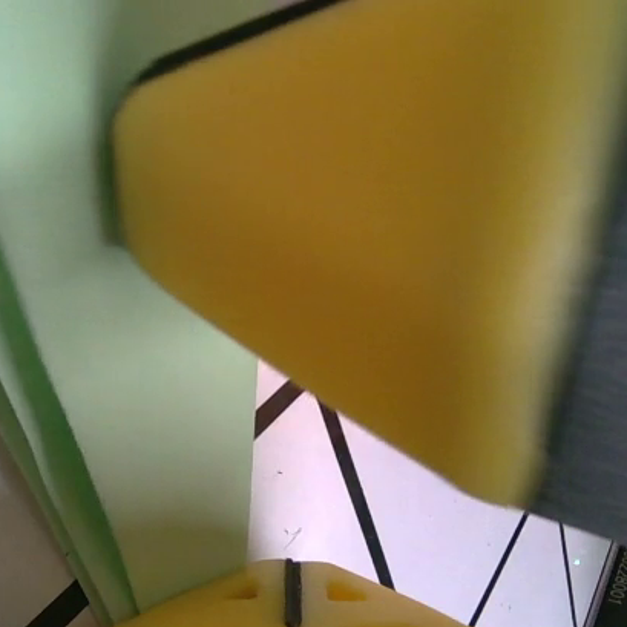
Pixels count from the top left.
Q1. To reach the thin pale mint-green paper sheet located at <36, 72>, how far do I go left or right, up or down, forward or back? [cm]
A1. left by 2.2cm, up by 7.2cm, back by 1.4cm

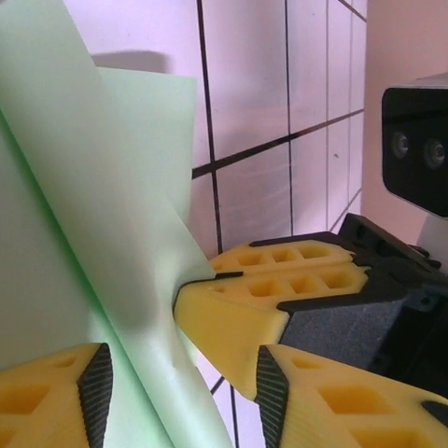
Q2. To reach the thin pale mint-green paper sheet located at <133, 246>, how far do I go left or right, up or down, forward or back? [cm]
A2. left by 1.4cm, up by 2.2cm, forward by 1.9cm

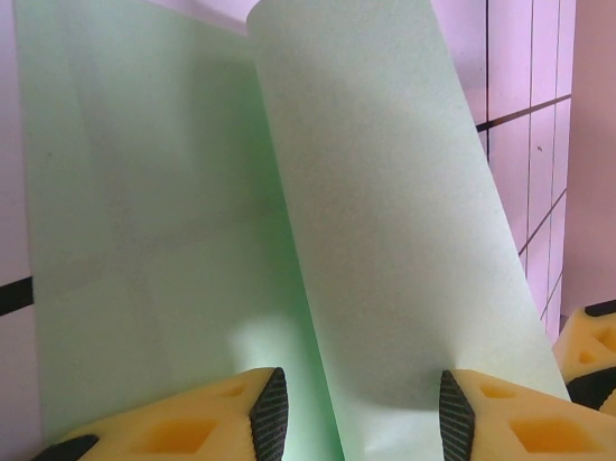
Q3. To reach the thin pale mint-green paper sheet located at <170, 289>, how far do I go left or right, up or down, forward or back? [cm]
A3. left by 3.6cm, up by 2.6cm, back by 0.1cm

